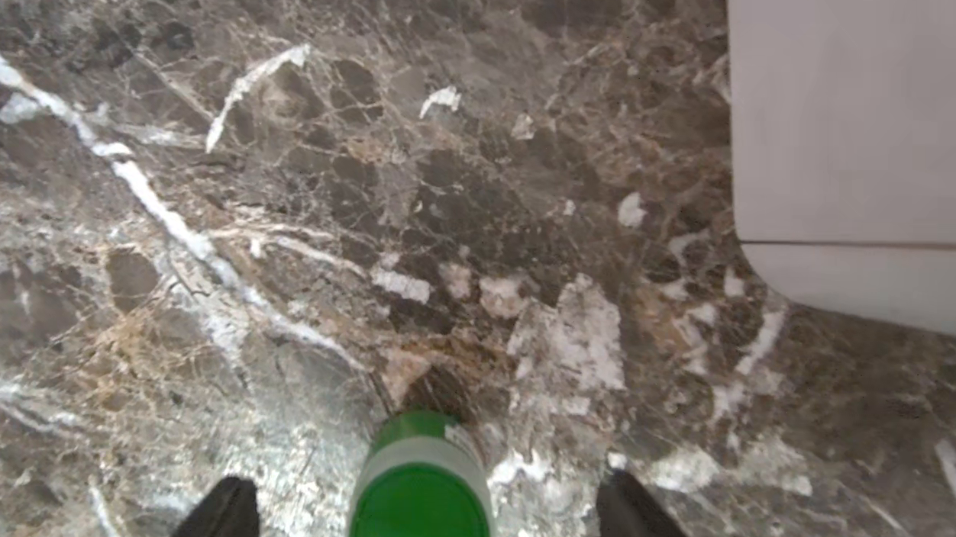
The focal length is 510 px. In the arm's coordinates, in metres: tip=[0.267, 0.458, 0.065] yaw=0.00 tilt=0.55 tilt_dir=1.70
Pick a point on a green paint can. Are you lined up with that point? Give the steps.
Green paint can: pixel (421, 525)
Spot straight below the gripper: (427, 466)
Gap right in the image ≈ -0.002 m
Gap up in the image ≈ -0.011 m
Image right, in the arm's axes = (cos(yaw), sin(yaw)) = (cos(0.00), sin(0.00)) = (1.000, 0.000)
Image up, in the arm's axes = (-sin(yaw), cos(yaw)) = (0.000, 1.000)
Move = gap right · image right + gap up · image up = -0.002 · (1.000, 0.000) + (-0.011) · (0.000, 1.000) = (-0.002, -0.011) m
New position = tip + move = (0.267, 0.458) + (-0.002, -0.011) = (0.265, 0.447) m
Distance to move = √((-0.002)² + (-0.011)²) = 0.011 m
Lined up (within 0.02 m)? 0.011 < 0.02, so yes
